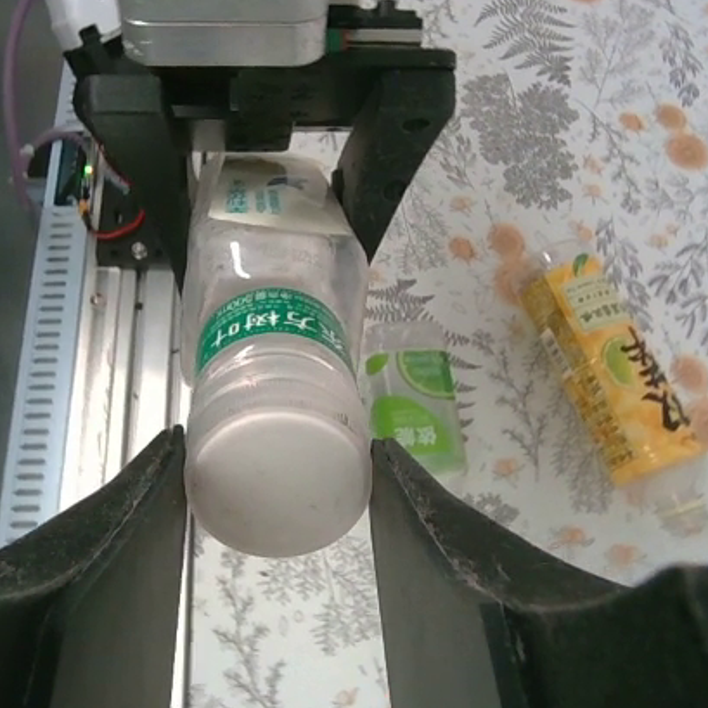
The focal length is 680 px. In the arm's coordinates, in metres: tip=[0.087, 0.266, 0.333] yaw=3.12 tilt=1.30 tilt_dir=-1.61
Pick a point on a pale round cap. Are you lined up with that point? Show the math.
Pale round cap: pixel (277, 478)
Where the gripper would land if lowered vertically: (282, 450)
Offset right in the picture ≈ -0.001 m
Offset up in the picture ≈ -0.010 m
Picture right, in the arm's axes = (cos(yaw), sin(yaw)) = (cos(3.12), sin(3.12)) = (-1.000, 0.022)
Picture up, in the arm's axes = (-sin(yaw), cos(yaw)) = (-0.022, -1.000)
Move = offset right × picture right + offset up × picture up = -0.001 × (-1.000, 0.022) + (-0.010) × (-0.022, -1.000) = (0.001, 0.010) m
New position = tip + move = (0.087, 0.266) + (0.001, 0.010) = (0.088, 0.276) m
Distance to move = √(0.001² + 0.010²) = 0.010 m
Lined up (within 0.02 m)? 0.010 < 0.02, so yes
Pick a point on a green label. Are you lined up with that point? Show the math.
Green label: pixel (262, 312)
Where the gripper would land if lowered vertically: (282, 450)
Offset right in the picture ≈ -0.005 m
Offset up in the picture ≈ 0.035 m
Picture right, in the arm's axes = (cos(yaw), sin(yaw)) = (cos(3.12), sin(3.12)) = (-1.000, 0.022)
Picture up, in the arm's axes = (-sin(yaw), cos(yaw)) = (-0.022, -1.000)
Move = offset right × picture right + offset up × picture up = -0.005 × (-1.000, 0.022) + 0.035 × (-0.022, -1.000) = (0.004, -0.035) m
New position = tip + move = (0.087, 0.266) + (0.004, -0.035) = (0.091, 0.231) m
Distance to move = √(0.004² + (-0.035)²) = 0.035 m
Lined up (within 0.02 m)? 0.035 ≥ 0.02, so no
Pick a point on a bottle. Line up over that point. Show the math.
Bottle: pixel (624, 399)
Where the gripper would land if lowered vertically: (282, 450)
Offset right in the picture ≈ 0.232 m
Offset up in the picture ≈ 0.121 m
Picture right, in the arm's axes = (cos(yaw), sin(yaw)) = (cos(3.12), sin(3.12)) = (-1.000, 0.022)
Picture up, in the arm's axes = (-sin(yaw), cos(yaw)) = (-0.022, -1.000)
Move = offset right × picture right + offset up × picture up = 0.232 × (-1.000, 0.022) + 0.121 × (-0.022, -1.000) = (-0.235, -0.116) m
New position = tip + move = (0.087, 0.266) + (-0.235, -0.116) = (-0.148, 0.150) m
Distance to move = √((-0.235)² + (-0.116)²) = 0.262 m
Lined up already (within 0.02 m)? 0.262 ≥ 0.02, so no
